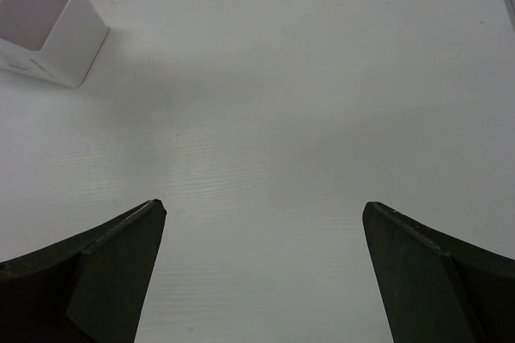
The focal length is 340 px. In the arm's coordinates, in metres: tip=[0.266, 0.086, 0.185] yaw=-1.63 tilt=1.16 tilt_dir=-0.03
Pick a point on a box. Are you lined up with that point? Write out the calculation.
Box: at (39, 3)
Where the gripper would land if lowered vertically: (277, 241)
Gap right in the image ≈ -0.254 m
Gap up in the image ≈ 0.249 m
Image right, in the arm's axes = (cos(yaw), sin(yaw)) = (cos(-1.63), sin(-1.63)) = (-0.059, -0.998)
Image up, in the arm's axes = (-sin(yaw), cos(yaw)) = (0.998, -0.059)
Move = gap right · image right + gap up · image up = -0.254 · (-0.059, -0.998) + 0.249 · (0.998, -0.059) = (0.263, 0.239) m
Target = tip + move = (0.266, 0.086) + (0.263, 0.239) = (0.529, 0.325) m
Distance to move = √(0.263² + 0.239²) = 0.355 m
Lined up (within 0.02 m)? 0.355 ≥ 0.02, so no
